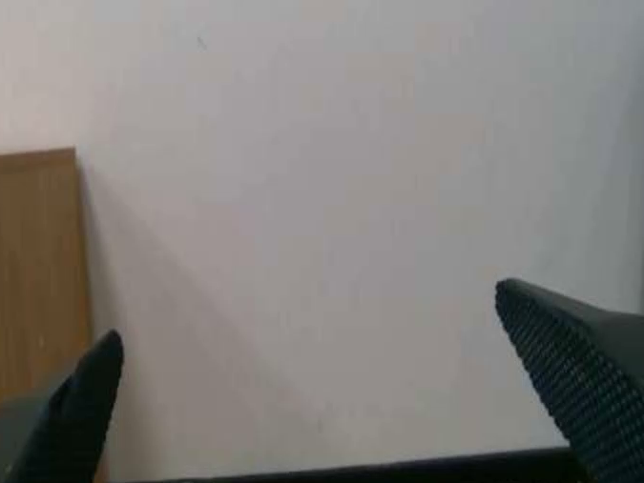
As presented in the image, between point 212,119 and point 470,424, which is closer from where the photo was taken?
point 212,119

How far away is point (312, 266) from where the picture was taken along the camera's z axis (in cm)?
67.4

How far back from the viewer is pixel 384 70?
2.131 ft

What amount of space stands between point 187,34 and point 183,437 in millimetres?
440

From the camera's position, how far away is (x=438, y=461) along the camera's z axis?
748mm

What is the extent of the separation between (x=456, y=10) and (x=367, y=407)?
449 millimetres

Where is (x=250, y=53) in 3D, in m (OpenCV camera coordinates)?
(-0.098, -0.190, 0.620)

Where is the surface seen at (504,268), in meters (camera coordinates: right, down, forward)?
(0.269, 0.030, 0.717)

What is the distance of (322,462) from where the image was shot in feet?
2.366

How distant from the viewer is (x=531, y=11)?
0.668 metres

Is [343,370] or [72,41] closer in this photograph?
[72,41]

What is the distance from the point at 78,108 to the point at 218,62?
0.196 meters

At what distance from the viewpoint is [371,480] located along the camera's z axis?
736mm

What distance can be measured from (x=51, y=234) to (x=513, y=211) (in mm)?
627

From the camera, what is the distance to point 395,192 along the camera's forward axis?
67.6cm

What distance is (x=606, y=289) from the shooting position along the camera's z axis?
29.38 inches

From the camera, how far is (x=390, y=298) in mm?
698

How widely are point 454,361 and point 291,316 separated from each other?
0.258 meters

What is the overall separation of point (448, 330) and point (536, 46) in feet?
1.075

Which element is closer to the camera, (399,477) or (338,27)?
(338,27)

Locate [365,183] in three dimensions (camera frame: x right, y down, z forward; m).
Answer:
(0.060, -0.062, 0.668)
